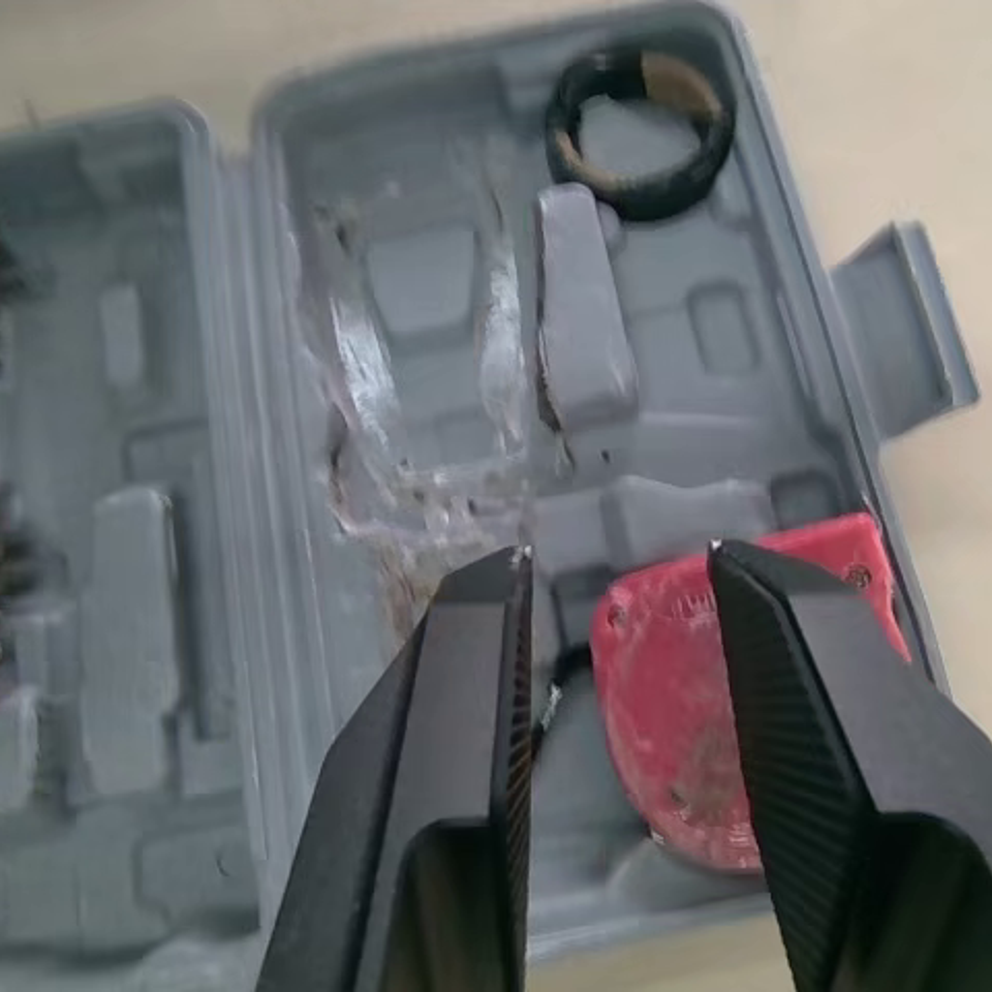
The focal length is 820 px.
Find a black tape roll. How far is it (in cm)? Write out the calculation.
Location: (618, 73)
Edge pixels: (557, 87), (715, 173)
Span in the image = √((715 - 557)² + (173 - 87)²) = 180 px
Actual span ≈ 4.4 cm
Depth = focal length · actual span / span in the image = 820 · 4.4 / 180 = 20.0 cm
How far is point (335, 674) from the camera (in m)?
0.161
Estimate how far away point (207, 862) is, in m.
0.164
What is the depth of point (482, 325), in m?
0.194
